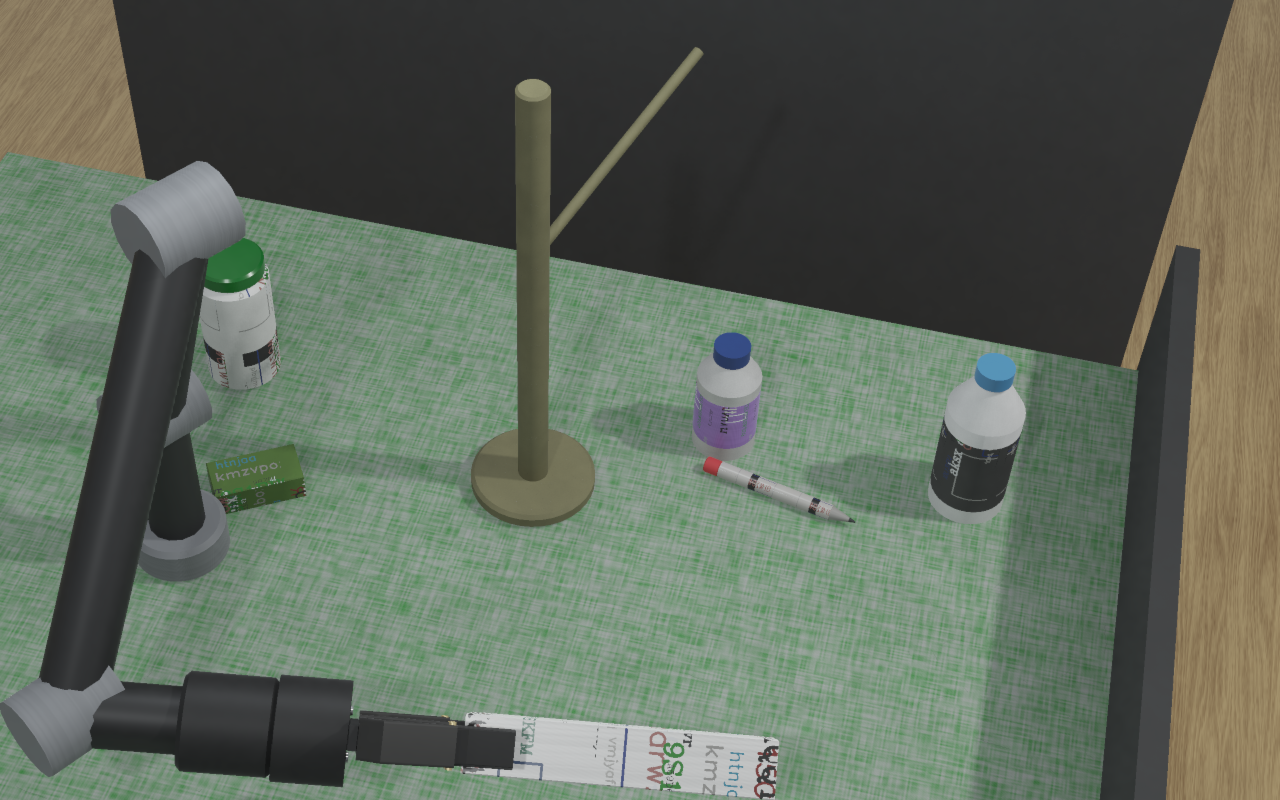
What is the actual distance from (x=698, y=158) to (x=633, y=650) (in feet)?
2.253

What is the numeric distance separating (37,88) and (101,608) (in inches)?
91.04

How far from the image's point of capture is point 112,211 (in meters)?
1.210

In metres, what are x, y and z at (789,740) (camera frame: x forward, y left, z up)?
(1.442, -0.110, -0.251)

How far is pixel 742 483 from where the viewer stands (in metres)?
1.604

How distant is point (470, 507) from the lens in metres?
1.585

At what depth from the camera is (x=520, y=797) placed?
140.0cm

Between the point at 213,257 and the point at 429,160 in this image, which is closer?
the point at 213,257

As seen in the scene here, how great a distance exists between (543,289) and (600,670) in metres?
0.292

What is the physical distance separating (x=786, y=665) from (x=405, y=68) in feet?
2.763

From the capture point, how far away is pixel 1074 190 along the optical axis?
193.1 centimetres

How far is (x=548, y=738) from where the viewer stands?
125.4cm

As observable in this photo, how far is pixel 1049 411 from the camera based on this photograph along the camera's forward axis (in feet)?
5.530

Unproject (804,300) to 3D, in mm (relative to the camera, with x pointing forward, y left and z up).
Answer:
(2120, -178, 108)

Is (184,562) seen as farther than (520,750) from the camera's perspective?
Yes

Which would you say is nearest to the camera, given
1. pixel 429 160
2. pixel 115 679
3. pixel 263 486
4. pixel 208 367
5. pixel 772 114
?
pixel 115 679

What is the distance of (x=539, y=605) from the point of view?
151.9 centimetres

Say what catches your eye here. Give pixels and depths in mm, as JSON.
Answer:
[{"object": "box", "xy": [257, 478], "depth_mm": 1566}, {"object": "jar", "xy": [239, 318], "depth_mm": 1599}]
